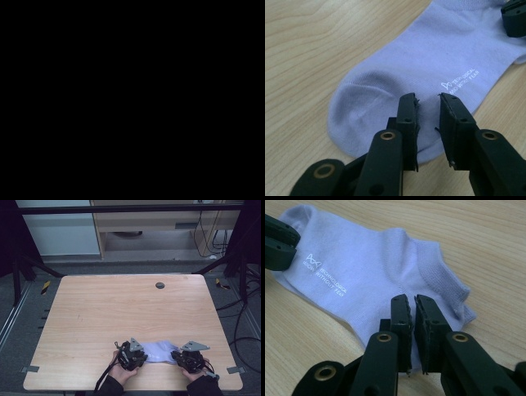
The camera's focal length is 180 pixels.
> how far is it the sock located at (420, 61) to pixel (327, 8)
[A] 18.2 cm
[B] 5.7 cm
[C] 10.2 cm
[D] 3.2 cm
C
> what is distance of pixel (327, 8) to the camera
[A] 16.1 cm
[B] 23.7 cm
[C] 11.0 cm
A
> Please report the distance between the lens and pixel (343, 33).
[A] 7.6 cm
[B] 15.0 cm
B
